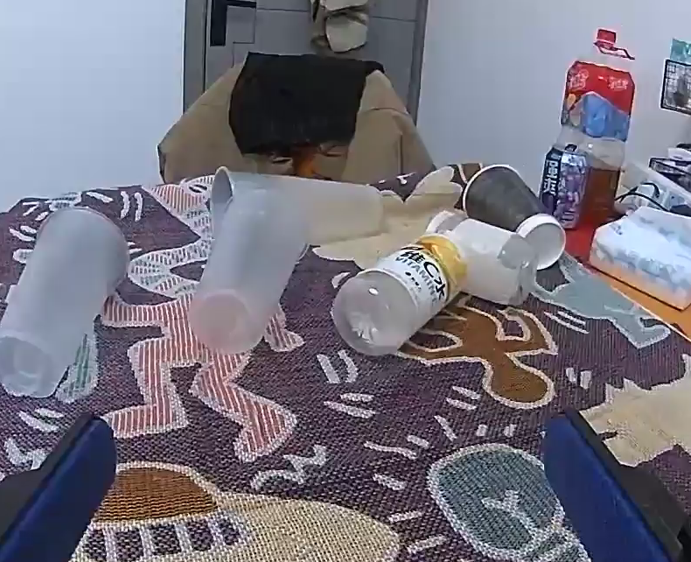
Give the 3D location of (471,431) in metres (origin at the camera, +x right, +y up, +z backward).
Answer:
(0.083, -0.099, -0.338)

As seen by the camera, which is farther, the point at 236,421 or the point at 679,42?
the point at 679,42

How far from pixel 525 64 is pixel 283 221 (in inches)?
49.85

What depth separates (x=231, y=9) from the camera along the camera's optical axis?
1629mm

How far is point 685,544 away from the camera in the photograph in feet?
0.213

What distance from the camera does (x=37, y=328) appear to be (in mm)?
312

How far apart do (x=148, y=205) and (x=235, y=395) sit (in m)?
0.330

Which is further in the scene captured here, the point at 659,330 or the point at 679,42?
the point at 679,42

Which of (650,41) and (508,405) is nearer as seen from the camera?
(508,405)

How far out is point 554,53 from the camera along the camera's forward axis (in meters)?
1.311

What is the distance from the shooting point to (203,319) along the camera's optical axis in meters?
0.376

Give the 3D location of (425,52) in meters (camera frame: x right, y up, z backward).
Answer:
(0.313, 0.872, -1.923)

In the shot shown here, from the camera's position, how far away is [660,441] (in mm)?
327

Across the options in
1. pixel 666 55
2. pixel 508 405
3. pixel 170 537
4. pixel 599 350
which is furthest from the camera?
pixel 666 55

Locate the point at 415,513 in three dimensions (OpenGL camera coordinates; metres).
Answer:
(0.039, -0.128, -0.275)

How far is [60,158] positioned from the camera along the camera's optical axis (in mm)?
1633

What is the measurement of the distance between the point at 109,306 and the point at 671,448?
0.463 metres

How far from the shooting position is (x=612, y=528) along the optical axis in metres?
0.079

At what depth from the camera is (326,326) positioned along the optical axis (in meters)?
0.442

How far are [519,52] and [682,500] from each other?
145.8cm

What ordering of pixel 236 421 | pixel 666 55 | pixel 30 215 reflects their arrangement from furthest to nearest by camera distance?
pixel 666 55, pixel 30 215, pixel 236 421

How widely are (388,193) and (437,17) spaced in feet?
4.748

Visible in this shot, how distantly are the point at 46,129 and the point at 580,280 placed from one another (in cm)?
170.3
